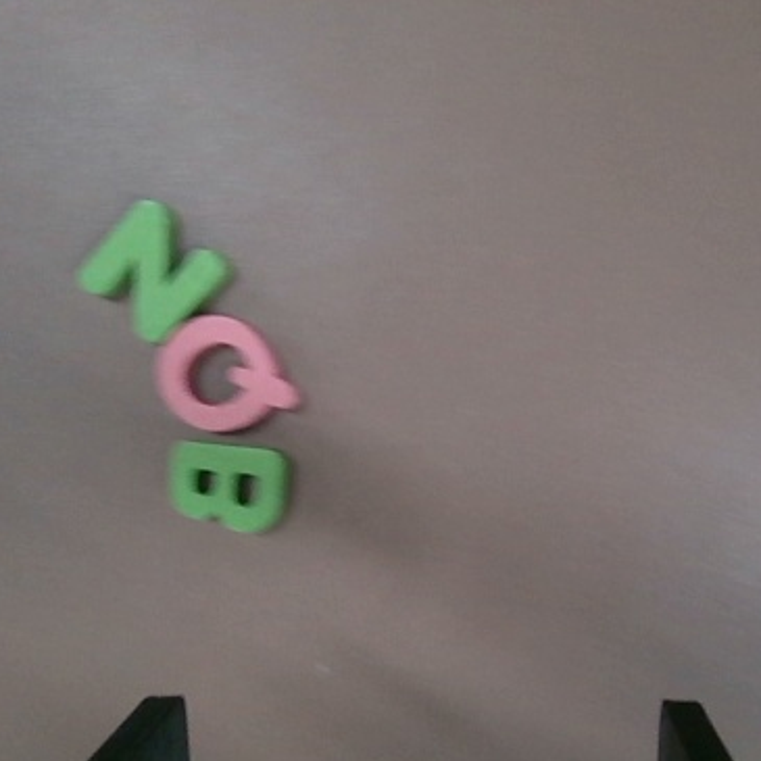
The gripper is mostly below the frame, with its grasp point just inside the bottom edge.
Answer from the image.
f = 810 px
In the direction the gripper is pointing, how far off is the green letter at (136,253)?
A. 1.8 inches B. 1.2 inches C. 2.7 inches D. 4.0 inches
C. 2.7 inches
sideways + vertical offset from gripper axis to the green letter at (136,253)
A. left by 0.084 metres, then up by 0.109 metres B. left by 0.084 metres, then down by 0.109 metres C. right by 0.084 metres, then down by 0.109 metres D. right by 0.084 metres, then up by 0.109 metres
A. left by 0.084 metres, then up by 0.109 metres
